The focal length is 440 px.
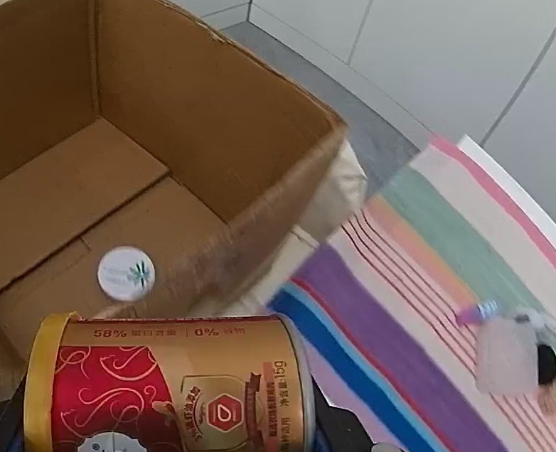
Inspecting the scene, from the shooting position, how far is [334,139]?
0.297m

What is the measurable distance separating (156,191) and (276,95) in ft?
0.671

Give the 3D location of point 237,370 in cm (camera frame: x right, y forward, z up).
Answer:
(-0.8, 9.4, -3.2)

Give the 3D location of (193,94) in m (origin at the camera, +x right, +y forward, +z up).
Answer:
(-0.077, 0.406, 0.128)

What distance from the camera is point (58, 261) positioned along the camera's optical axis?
0.403 m

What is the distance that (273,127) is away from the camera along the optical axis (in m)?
0.368

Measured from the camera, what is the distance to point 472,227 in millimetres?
550

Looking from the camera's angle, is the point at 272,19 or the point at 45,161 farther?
the point at 272,19

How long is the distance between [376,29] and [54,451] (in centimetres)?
138.9

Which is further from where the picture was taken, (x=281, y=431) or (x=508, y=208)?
(x=508, y=208)

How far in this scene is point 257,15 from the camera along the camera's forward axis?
4.979 ft

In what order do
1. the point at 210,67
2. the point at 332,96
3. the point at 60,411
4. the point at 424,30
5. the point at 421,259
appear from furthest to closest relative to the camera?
the point at 332,96
the point at 424,30
the point at 421,259
the point at 210,67
the point at 60,411

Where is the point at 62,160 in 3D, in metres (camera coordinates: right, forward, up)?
(-0.250, 0.469, 0.083)

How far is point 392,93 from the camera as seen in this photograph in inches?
53.15

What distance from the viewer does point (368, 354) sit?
1.375ft

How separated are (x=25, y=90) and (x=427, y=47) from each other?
1119mm

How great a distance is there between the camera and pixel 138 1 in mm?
370

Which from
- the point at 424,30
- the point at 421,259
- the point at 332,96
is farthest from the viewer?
the point at 332,96

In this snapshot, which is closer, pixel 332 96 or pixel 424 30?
pixel 424 30

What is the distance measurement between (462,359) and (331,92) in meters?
1.152

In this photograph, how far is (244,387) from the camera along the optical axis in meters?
0.092

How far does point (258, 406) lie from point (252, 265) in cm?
26.8

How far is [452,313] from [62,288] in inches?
16.82
